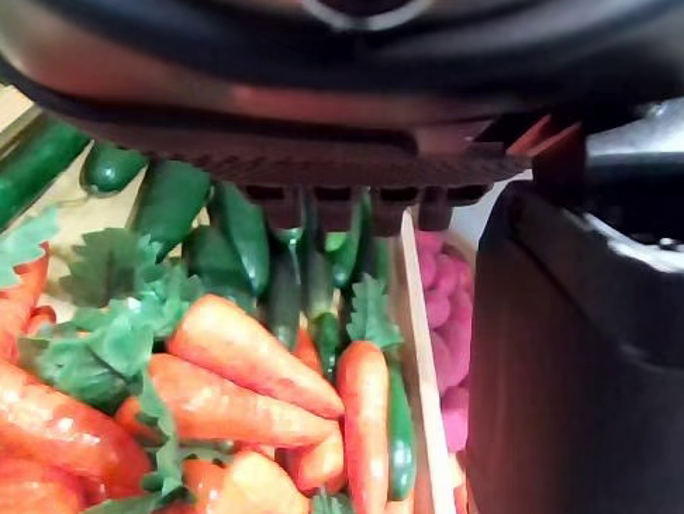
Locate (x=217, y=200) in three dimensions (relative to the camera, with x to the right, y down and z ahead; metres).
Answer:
(-0.114, -0.051, 0.392)

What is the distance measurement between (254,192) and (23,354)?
0.176m

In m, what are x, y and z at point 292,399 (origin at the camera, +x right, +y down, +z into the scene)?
(-0.035, 0.100, 0.295)

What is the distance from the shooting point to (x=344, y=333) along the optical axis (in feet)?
1.307

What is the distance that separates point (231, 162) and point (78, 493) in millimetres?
200

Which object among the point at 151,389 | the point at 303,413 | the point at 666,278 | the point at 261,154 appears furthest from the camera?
the point at 303,413

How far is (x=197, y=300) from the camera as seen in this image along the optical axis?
0.268 meters

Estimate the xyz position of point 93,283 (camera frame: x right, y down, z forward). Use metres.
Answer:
(-0.146, 0.016, 0.255)

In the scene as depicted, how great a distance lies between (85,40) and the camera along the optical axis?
0.045 metres

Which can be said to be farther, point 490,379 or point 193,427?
point 193,427

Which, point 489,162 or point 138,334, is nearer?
point 489,162

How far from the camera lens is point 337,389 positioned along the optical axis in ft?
1.153

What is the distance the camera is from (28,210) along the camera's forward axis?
0.284m

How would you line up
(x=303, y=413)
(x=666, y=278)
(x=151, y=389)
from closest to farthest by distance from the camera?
(x=666, y=278) → (x=151, y=389) → (x=303, y=413)

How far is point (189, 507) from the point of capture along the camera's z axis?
0.669ft

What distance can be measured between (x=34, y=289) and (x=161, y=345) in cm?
7.2

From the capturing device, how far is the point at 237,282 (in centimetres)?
35.4

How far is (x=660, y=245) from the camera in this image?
50 millimetres

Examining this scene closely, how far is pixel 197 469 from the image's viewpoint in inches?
8.66

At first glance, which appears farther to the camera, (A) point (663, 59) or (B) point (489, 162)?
(B) point (489, 162)

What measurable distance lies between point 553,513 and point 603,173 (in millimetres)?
48

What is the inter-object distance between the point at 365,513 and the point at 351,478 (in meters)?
0.024

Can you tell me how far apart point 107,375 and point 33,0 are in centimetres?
20.5
